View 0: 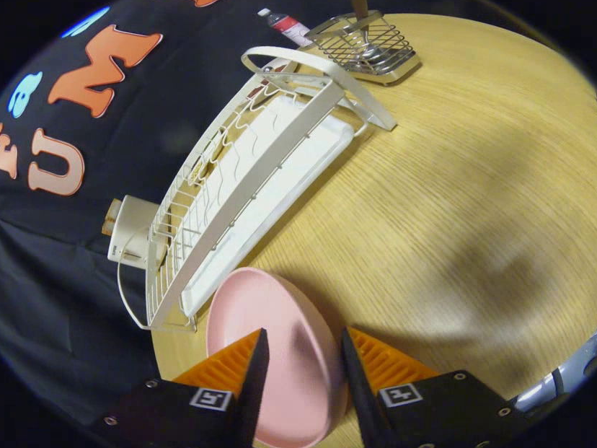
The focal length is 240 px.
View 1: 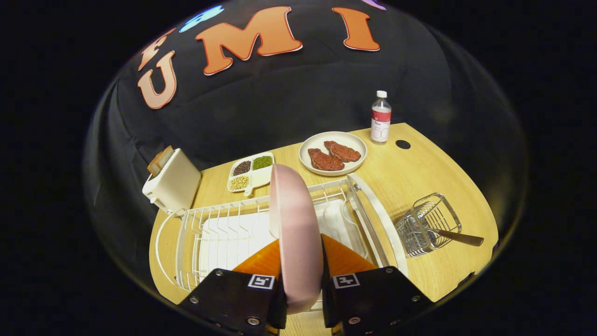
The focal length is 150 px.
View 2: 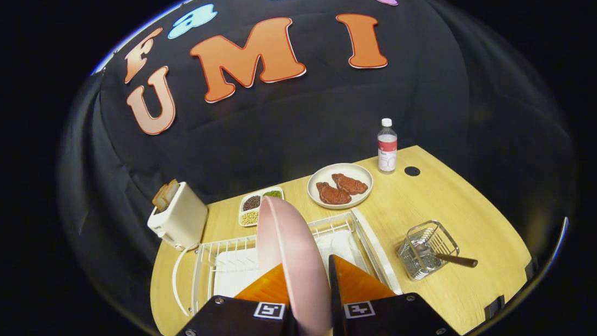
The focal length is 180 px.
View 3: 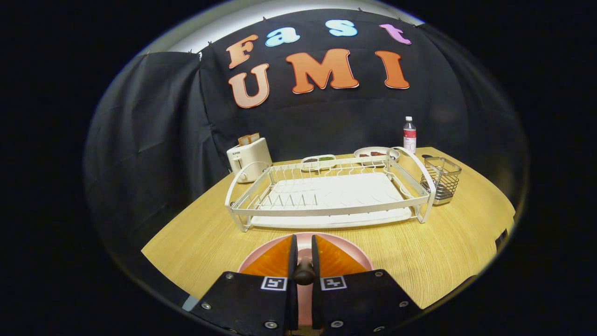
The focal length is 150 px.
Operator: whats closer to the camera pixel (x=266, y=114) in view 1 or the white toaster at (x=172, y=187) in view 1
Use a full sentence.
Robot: Of pixel (x=266, y=114) in view 1 and the white toaster at (x=172, y=187) in view 1, nearest the camera position is the white toaster at (x=172, y=187) in view 1.
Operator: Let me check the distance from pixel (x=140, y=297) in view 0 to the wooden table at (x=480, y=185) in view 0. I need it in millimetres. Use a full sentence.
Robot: The vector from pixel (x=140, y=297) in view 0 to the wooden table at (x=480, y=185) in view 0 has a length of 1147 millimeters.
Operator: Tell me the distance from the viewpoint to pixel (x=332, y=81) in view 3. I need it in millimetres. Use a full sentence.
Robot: The camera's distance to pixel (x=332, y=81) in view 3 comes out to 631 millimeters.
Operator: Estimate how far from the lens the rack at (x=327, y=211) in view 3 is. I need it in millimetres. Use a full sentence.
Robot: The picture puts the rack at (x=327, y=211) in view 3 at a depth of 249 millimeters.
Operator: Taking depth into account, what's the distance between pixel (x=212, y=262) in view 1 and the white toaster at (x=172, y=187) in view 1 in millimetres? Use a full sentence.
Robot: The direct distance between pixel (x=212, y=262) in view 1 and the white toaster at (x=172, y=187) in view 1 works out to 257 millimeters.
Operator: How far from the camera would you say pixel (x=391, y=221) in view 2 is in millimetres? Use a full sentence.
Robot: From where the picture was taken, pixel (x=391, y=221) in view 2 is about 364 millimeters away.
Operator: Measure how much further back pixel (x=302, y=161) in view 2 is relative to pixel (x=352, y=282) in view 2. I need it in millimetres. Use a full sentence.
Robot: The depth gap between pixel (x=352, y=282) in view 2 and the farther pixel (x=302, y=161) in view 2 is 600 millimeters.
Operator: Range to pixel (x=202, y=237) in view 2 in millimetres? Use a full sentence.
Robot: The z-distance from the camera to pixel (x=202, y=237) in view 2 is 479 millimeters.
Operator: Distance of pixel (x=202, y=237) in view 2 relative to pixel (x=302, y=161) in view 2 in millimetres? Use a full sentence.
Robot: Pixel (x=302, y=161) in view 2 and pixel (x=202, y=237) in view 2 sit about 477 millimeters from each other.
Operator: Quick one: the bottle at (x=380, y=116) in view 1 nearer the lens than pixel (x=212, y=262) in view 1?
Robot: No
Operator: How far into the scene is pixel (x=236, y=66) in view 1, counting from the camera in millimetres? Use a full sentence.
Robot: From the lens, pixel (x=236, y=66) in view 1 is about 345 millimeters away.
